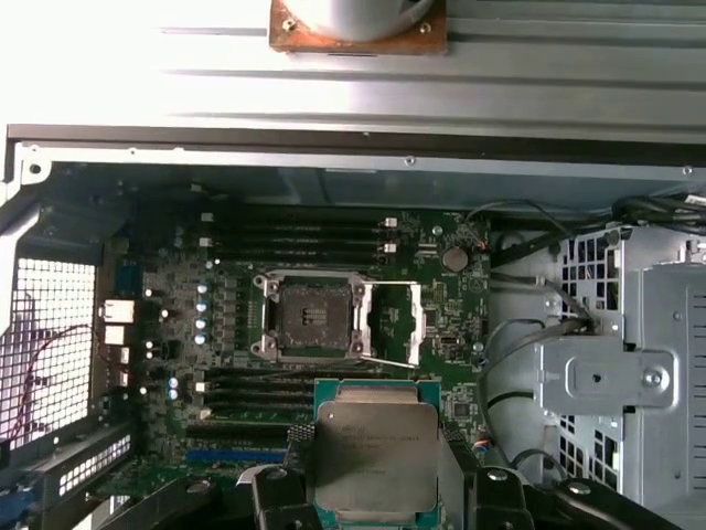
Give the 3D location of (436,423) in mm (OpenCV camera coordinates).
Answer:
(30, 54, 152)

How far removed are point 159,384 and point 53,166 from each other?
20.2 centimetres

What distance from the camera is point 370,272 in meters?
0.36

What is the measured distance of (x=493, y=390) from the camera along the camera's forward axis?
0.37 meters

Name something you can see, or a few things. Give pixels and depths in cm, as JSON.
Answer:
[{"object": "dark square socket", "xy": [307, 318], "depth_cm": 35.9}, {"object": "cpu", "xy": [372, 451], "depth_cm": 15.3}]

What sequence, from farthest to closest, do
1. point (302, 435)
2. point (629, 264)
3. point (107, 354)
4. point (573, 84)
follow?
1. point (573, 84)
2. point (107, 354)
3. point (629, 264)
4. point (302, 435)

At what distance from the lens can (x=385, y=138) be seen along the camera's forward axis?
0.21 metres

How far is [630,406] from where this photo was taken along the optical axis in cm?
27.9

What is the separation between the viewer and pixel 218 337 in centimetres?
36.0

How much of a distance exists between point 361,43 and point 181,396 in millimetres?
340

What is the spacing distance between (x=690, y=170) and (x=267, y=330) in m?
0.29

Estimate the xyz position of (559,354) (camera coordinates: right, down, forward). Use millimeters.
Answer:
(133, 54, 277)

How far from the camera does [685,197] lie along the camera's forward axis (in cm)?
27.6

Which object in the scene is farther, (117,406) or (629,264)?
(117,406)

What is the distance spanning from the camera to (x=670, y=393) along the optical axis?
0.28 meters

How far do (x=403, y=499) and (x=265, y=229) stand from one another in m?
0.26

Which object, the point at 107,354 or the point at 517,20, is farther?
the point at 517,20

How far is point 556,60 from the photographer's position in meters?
0.39
